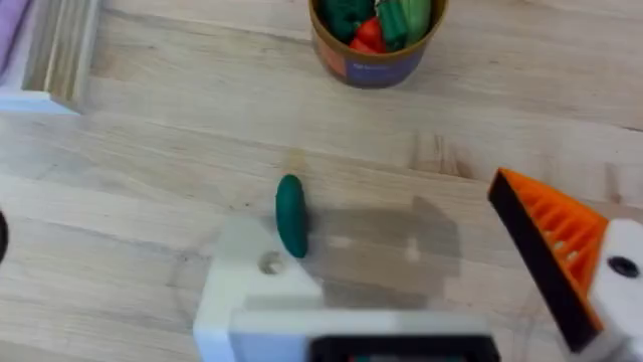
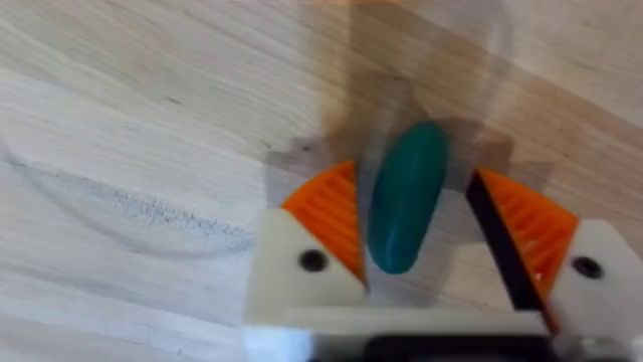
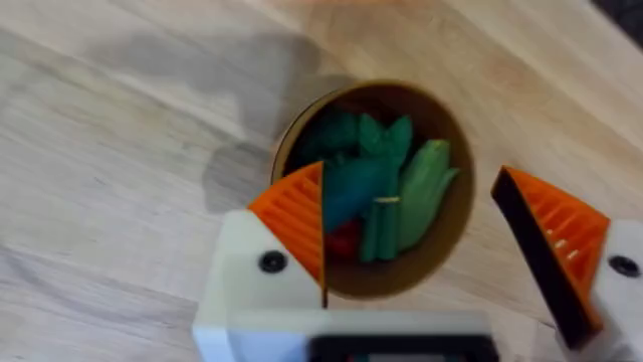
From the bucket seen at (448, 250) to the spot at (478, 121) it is 6.6 in.
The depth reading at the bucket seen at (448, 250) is 10.5 in.
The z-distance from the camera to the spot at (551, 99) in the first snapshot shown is 18.1 in.
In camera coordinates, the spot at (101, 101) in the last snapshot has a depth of 10.7 in.
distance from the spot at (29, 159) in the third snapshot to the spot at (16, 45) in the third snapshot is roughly 3.1 in
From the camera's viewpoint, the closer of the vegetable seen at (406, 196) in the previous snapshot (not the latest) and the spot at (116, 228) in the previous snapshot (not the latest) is the vegetable seen at (406, 196) in the previous snapshot (not the latest).
